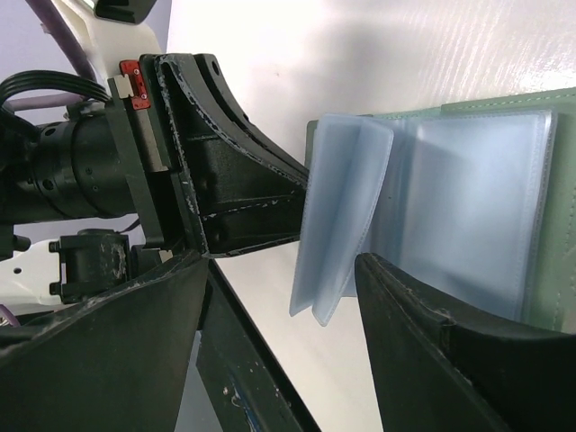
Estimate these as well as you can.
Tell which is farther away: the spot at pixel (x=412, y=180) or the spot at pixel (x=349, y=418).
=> The spot at pixel (x=349, y=418).
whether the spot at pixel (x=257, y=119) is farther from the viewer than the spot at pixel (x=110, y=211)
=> Yes.
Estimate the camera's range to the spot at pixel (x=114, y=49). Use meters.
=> Approximately 0.158 metres.
